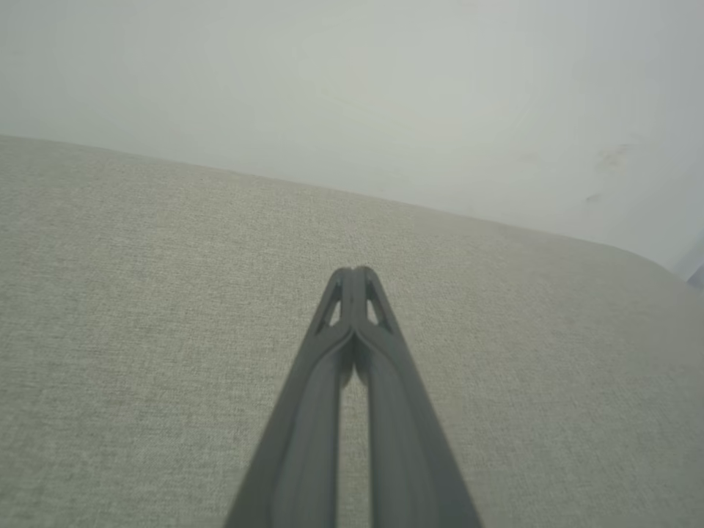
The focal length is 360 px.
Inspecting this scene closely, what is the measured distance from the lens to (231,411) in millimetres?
190

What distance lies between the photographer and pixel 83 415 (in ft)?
0.559

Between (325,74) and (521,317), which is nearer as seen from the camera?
(521,317)

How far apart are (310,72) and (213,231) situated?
1.202 feet

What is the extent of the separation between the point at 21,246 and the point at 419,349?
280 mm

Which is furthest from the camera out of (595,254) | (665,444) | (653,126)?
(653,126)

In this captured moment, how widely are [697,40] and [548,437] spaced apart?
0.795 m

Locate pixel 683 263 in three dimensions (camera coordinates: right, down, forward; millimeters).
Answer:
(922, 0, 931)

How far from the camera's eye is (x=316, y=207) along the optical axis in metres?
0.397

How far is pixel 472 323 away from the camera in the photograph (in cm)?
29.1

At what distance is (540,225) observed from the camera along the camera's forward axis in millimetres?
790

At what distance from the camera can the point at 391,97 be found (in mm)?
584

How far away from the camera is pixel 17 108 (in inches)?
20.84

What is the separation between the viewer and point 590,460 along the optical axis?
22.2 cm

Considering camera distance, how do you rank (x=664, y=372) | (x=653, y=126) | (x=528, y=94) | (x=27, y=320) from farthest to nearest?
(x=653, y=126)
(x=528, y=94)
(x=664, y=372)
(x=27, y=320)

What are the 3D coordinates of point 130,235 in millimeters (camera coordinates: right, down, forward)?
(-168, -22, 275)

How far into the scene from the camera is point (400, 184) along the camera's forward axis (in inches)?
26.95

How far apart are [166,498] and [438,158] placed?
0.635 meters

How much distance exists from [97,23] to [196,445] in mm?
587

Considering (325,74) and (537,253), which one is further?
(325,74)

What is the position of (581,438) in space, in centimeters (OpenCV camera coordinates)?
(15.4, 11.8, 23.2)

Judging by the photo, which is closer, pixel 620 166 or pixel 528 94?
pixel 528 94

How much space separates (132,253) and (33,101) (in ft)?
1.577
